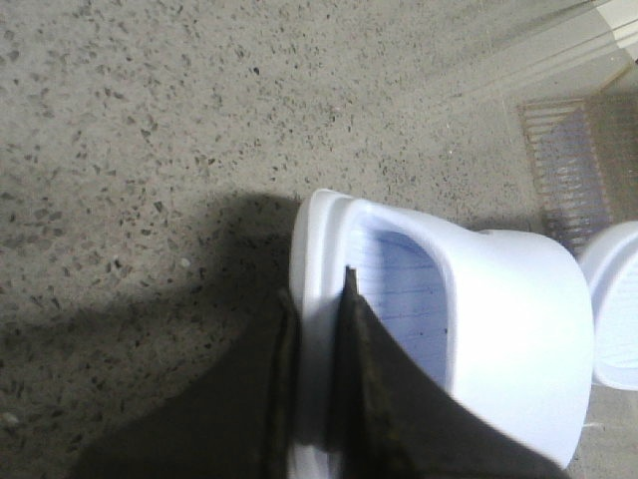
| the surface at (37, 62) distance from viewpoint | 5.0 in |
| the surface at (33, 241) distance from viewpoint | 4.6 in |
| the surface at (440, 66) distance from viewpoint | 12.3 in |
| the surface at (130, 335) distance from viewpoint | 5.0 in |
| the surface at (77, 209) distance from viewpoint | 4.9 in |
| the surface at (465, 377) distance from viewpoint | 6.0 in |
